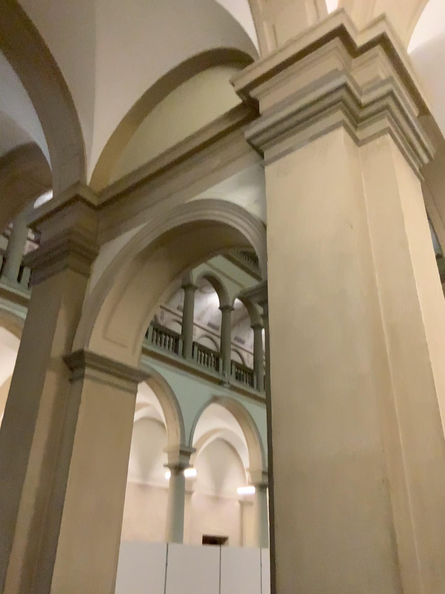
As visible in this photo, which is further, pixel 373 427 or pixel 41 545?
pixel 41 545

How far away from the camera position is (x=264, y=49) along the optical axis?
12.2 ft

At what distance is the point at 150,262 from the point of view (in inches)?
170

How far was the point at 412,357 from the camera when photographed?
2.31 meters

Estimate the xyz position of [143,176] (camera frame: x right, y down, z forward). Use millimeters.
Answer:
(-698, -1041, 4352)

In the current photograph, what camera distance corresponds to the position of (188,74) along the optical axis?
472cm

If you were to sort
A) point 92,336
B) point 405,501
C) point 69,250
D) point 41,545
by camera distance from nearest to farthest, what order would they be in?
point 405,501, point 41,545, point 92,336, point 69,250

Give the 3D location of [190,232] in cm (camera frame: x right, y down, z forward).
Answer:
(-27, -52, 409)

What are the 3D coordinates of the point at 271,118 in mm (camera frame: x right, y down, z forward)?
(304, -1127, 3168)

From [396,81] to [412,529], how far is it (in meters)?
2.74

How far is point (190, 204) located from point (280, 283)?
1397mm

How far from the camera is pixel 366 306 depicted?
2383 millimetres

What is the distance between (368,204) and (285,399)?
121 centimetres

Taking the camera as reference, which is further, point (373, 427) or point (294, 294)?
point (294, 294)

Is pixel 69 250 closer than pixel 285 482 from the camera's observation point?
No

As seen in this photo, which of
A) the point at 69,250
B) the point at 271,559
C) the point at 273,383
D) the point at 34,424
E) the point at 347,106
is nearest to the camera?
the point at 271,559

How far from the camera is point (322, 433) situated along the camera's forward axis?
7.26 feet

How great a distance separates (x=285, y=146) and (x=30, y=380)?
2.71m

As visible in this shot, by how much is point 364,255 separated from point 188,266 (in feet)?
6.97

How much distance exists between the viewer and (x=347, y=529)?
1984 millimetres

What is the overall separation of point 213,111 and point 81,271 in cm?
180

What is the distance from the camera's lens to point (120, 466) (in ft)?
13.0

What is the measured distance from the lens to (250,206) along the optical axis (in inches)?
136
